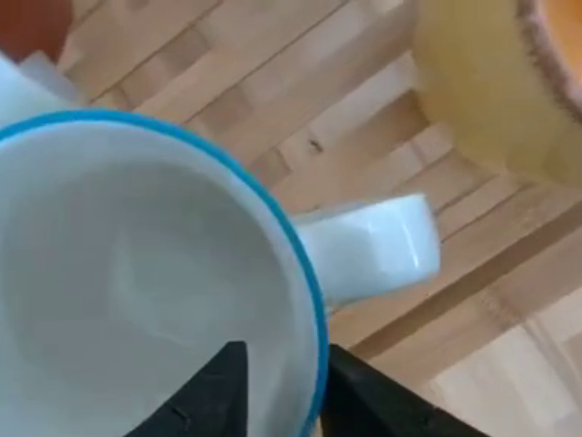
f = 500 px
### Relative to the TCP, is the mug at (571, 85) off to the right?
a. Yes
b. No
a

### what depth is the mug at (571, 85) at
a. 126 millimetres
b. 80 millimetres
b

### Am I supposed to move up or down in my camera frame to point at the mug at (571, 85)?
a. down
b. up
b

